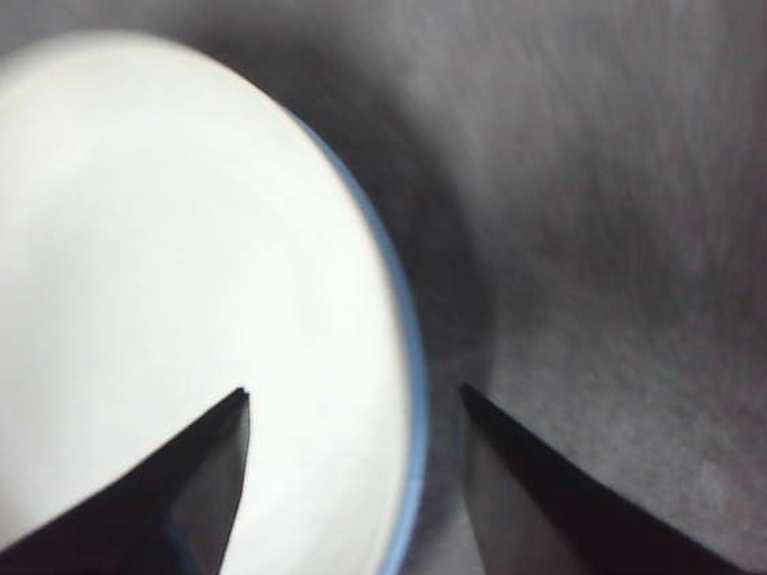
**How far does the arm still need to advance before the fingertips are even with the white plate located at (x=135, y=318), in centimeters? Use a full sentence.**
The forward offset of the white plate located at (x=135, y=318) from the gripper's fingertips along the tool axis is 8.9 centimeters.

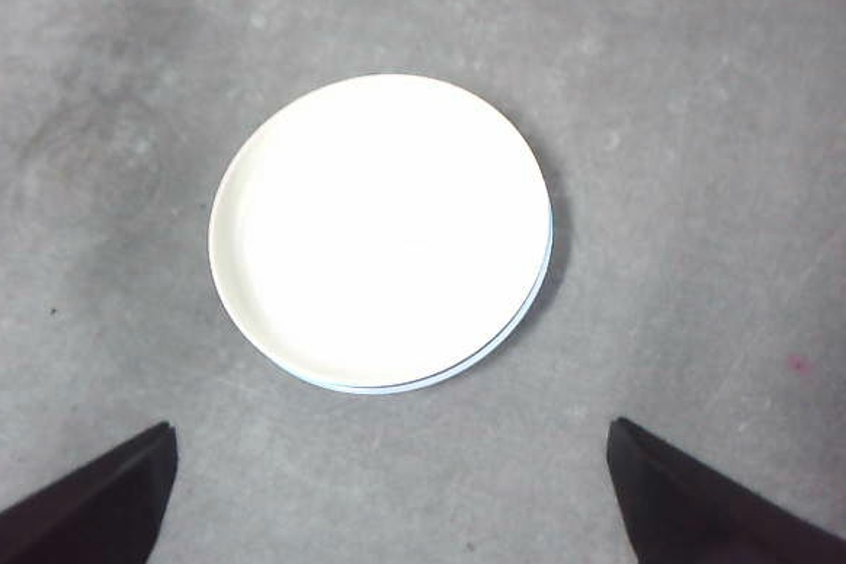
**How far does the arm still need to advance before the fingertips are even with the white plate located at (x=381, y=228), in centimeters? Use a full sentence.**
The forward offset of the white plate located at (x=381, y=228) from the gripper's fingertips along the tool axis is 29.8 centimeters.

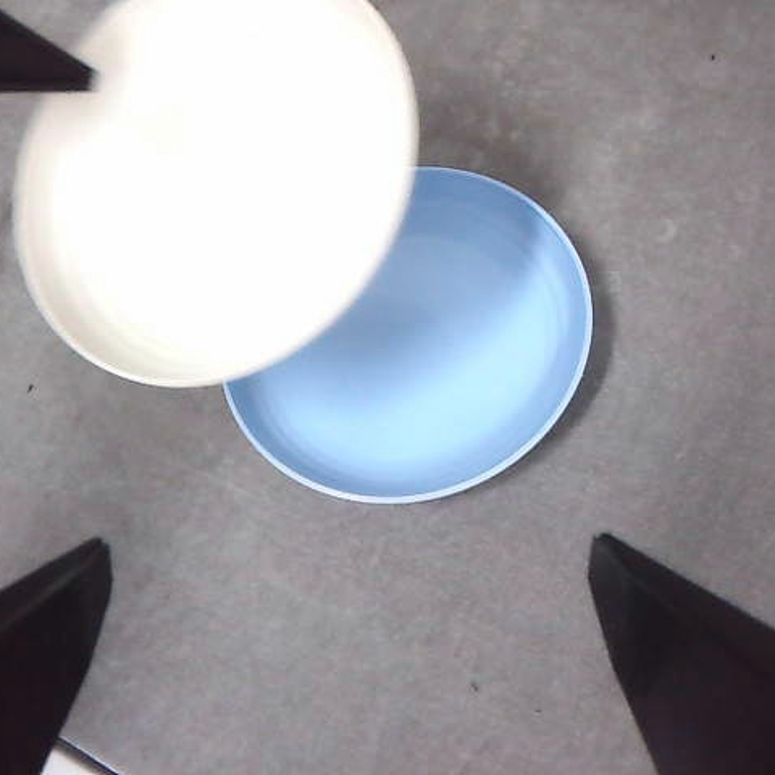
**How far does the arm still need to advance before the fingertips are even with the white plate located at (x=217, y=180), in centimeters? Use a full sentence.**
The forward offset of the white plate located at (x=217, y=180) from the gripper's fingertips along the tool axis is 24.5 centimeters.

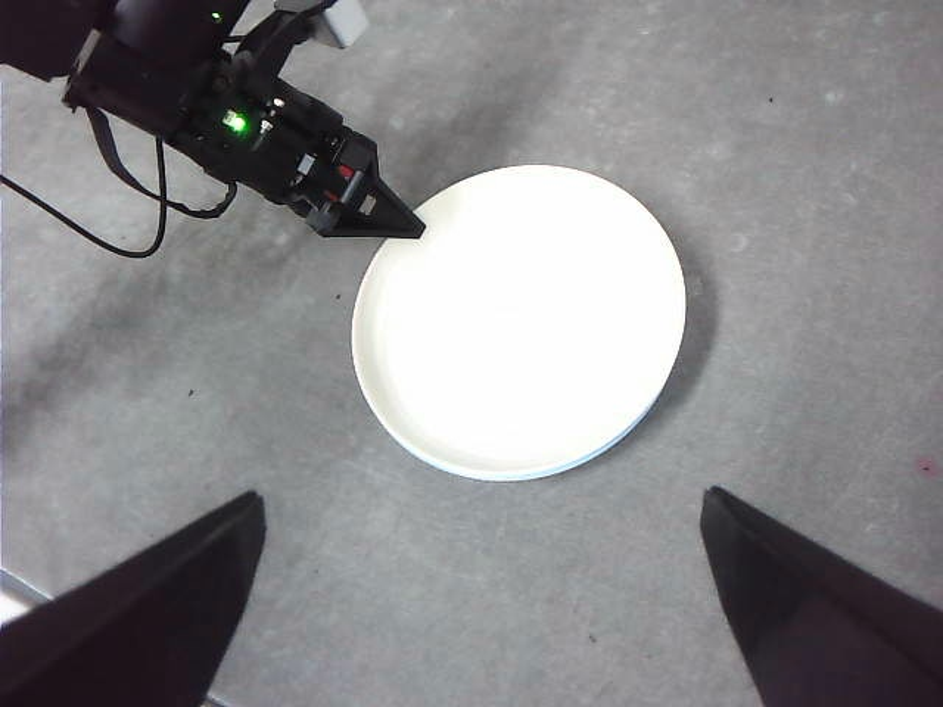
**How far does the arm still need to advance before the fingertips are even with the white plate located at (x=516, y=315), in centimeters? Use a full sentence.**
The forward offset of the white plate located at (x=516, y=315) from the gripper's fingertips along the tool axis is 31.0 centimeters.

